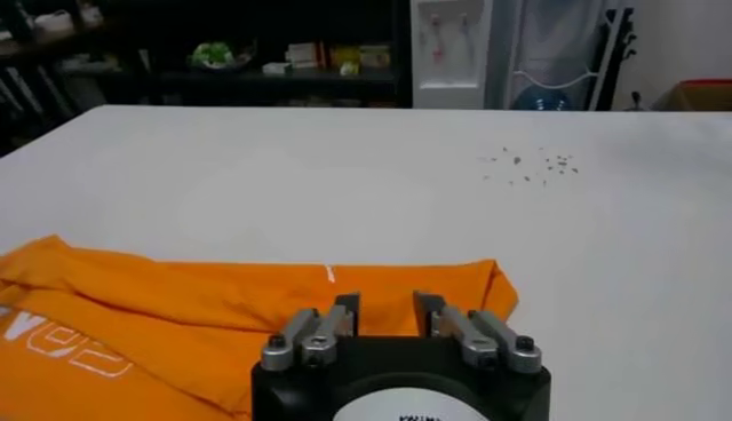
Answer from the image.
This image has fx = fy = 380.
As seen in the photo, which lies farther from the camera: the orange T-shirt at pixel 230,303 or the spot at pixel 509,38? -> The spot at pixel 509,38.
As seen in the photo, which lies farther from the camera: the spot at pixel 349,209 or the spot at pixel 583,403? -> The spot at pixel 349,209.
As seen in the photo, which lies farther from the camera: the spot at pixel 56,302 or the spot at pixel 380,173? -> The spot at pixel 380,173.
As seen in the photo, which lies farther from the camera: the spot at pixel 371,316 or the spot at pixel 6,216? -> The spot at pixel 6,216.
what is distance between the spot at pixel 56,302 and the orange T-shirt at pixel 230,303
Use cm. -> 18.4 centimetres.
